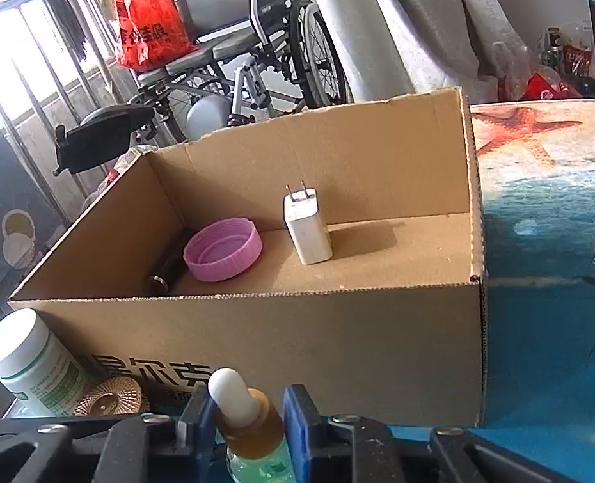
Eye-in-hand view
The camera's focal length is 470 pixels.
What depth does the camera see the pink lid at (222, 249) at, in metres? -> 0.469 metres
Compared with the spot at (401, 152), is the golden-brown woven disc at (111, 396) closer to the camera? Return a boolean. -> true
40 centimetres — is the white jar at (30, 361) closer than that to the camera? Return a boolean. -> true
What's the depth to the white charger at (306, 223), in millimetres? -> 393 millimetres
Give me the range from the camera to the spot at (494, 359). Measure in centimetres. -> 28.8 centimetres
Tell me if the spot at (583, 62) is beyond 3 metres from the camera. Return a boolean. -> false
